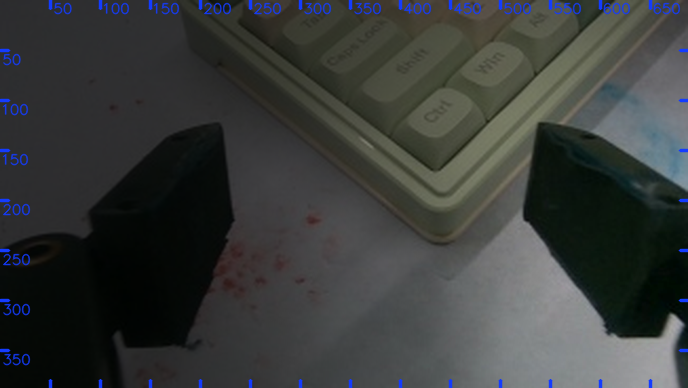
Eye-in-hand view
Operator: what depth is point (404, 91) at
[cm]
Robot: The photo places point (404, 91) at a depth of 13.4 cm.
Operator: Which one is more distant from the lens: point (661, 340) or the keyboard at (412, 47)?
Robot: From the camera's viewpoint, the farther of point (661, 340) and the keyboard at (412, 47) is the keyboard at (412, 47).
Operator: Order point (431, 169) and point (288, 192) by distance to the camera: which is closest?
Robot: The nearer to the camera, of point (431, 169) and point (288, 192), is point (431, 169).
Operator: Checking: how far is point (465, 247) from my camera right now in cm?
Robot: From the lens, point (465, 247) is about 13.9 cm away.
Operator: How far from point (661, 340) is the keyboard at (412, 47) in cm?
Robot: In the real scene, the keyboard at (412, 47) and point (661, 340) are separated by 10.7 cm, point to point.
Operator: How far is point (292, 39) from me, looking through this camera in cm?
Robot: The range from the camera to point (292, 39) is 15.1 cm.
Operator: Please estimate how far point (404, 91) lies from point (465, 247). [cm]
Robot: Taking depth into account, point (404, 91) and point (465, 247) are 5.1 cm apart.
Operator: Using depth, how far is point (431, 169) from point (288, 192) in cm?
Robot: Measured point to point, point (431, 169) and point (288, 192) are 5.4 cm apart.
